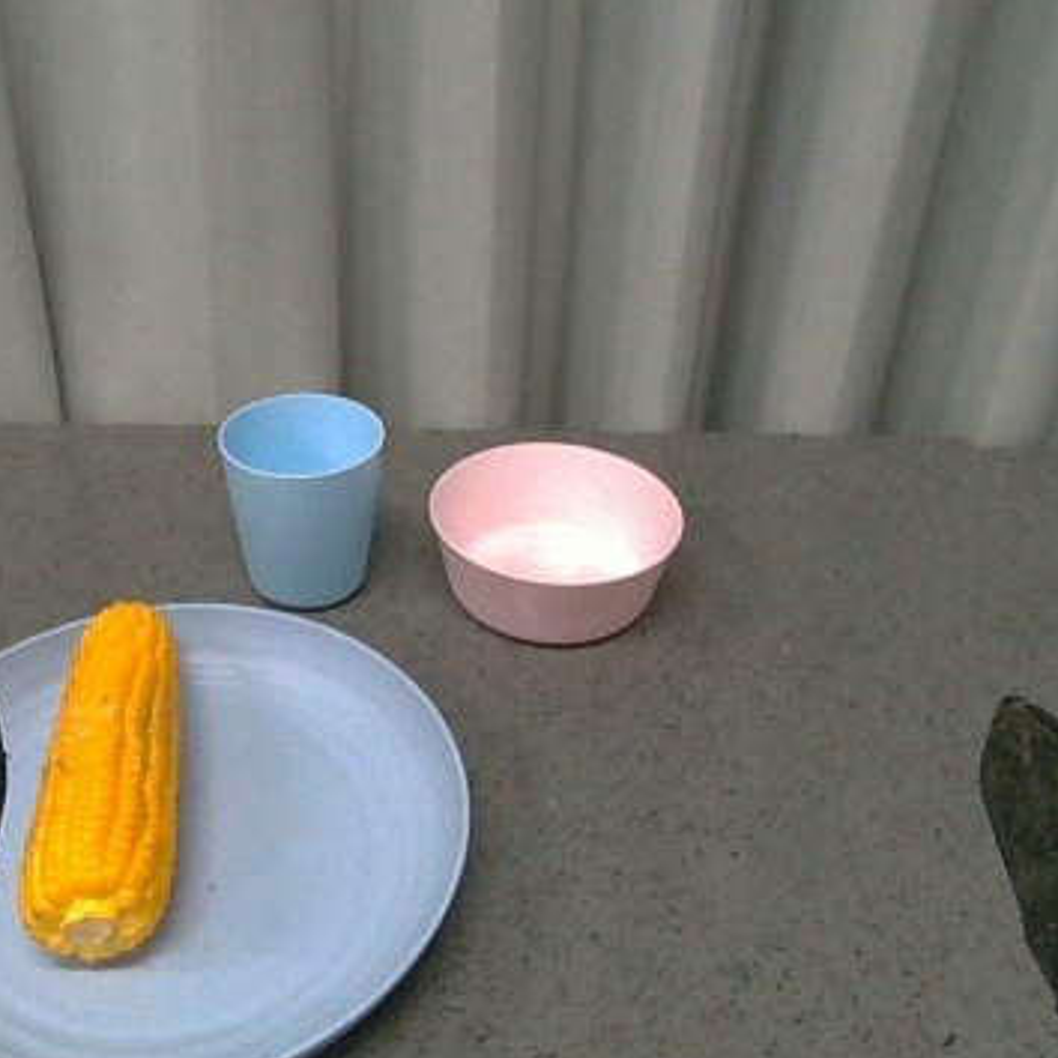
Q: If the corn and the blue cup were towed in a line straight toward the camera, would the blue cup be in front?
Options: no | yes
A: no
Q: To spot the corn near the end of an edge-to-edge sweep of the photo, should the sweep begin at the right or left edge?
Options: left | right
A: right
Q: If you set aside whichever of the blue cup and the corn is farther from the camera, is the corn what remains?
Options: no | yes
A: yes
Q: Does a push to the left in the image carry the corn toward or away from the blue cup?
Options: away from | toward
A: away from
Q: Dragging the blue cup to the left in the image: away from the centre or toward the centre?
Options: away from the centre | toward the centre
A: away from the centre
